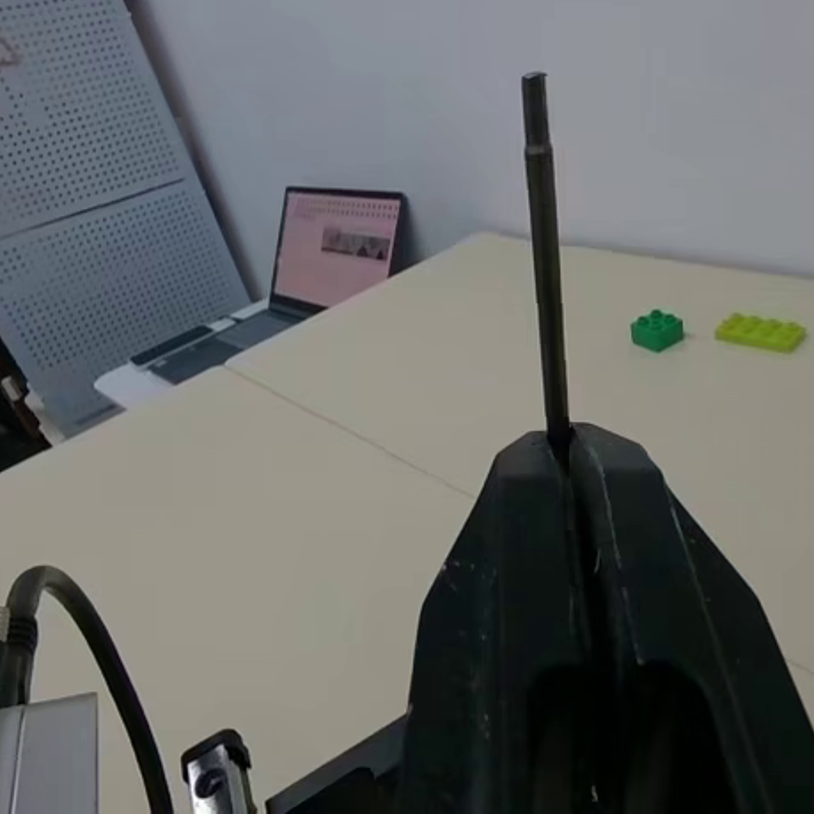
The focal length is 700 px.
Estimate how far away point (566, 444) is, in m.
0.093
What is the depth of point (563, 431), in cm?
9.5
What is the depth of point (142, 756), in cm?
21.5
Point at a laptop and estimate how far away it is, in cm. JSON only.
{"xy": [339, 236], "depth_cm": 109.7}
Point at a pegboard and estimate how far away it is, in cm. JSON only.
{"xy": [46, 286], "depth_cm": 127.8}
